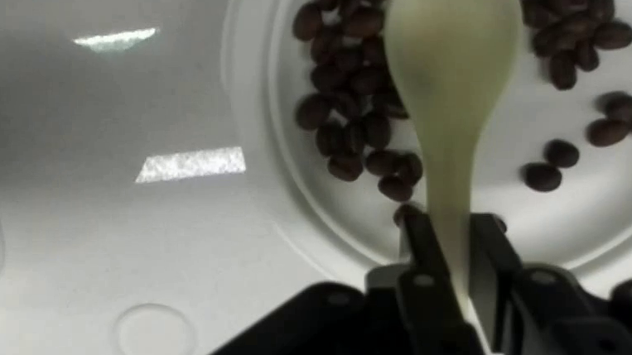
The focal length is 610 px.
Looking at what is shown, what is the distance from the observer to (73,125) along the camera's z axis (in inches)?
7.29

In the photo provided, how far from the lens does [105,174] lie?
19.1cm

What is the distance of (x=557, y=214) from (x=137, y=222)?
0.439 feet

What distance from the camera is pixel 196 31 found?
0.17 metres

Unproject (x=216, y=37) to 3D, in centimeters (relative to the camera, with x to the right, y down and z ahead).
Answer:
(-2.8, -4.0, 17.4)

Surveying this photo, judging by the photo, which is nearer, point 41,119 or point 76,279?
point 41,119

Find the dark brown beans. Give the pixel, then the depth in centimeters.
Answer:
[345,56], 17.7 centimeters

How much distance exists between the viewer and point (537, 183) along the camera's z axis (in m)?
0.18

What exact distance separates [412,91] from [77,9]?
96 mm

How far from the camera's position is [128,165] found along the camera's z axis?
189 millimetres

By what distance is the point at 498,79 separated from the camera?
0.17 m

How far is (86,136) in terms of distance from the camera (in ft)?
0.61

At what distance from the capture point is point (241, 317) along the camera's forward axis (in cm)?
20.8

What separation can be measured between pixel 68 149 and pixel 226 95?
52mm

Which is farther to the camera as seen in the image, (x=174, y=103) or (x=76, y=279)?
(x=76, y=279)

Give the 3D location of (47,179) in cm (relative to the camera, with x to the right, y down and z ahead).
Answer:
(-8.3, 0.1, 19.3)

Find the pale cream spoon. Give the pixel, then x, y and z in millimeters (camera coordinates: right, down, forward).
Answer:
(453,31), at (39, -41, 171)

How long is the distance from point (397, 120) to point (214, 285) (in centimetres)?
8.2

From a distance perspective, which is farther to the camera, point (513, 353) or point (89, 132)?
point (89, 132)
